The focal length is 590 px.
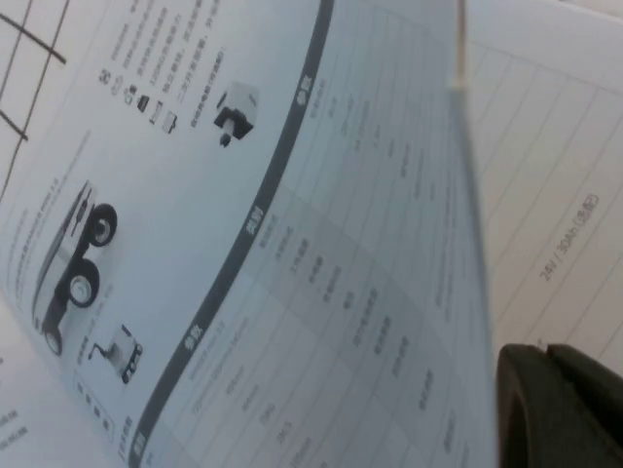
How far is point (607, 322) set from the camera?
0.150 m

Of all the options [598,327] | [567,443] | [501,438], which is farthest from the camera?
[598,327]

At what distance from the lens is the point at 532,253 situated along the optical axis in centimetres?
16.5

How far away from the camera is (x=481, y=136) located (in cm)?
18.2

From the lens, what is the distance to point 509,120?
0.573 ft

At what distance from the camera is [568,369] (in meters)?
0.099

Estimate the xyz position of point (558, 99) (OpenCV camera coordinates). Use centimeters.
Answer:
(7.0, -4.0, 16.6)

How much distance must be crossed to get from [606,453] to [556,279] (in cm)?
9.2

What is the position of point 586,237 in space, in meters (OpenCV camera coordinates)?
(0.073, -0.001, 0.156)

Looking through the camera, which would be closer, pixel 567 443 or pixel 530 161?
pixel 567 443

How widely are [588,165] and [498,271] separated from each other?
0.037m

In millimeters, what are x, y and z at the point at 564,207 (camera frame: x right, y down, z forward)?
(70, -10, 161)

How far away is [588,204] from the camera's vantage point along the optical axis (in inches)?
6.19

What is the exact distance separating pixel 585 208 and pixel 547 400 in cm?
8.5

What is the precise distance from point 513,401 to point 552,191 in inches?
3.27

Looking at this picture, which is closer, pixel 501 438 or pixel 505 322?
pixel 501 438

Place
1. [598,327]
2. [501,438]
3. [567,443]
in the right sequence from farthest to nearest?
1. [598,327]
2. [501,438]
3. [567,443]

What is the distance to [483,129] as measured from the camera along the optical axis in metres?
0.182

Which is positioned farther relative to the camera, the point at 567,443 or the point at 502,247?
the point at 502,247

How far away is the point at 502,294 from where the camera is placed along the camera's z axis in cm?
16.9

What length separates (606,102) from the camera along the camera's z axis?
15.8 centimetres

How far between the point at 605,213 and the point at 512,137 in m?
0.035
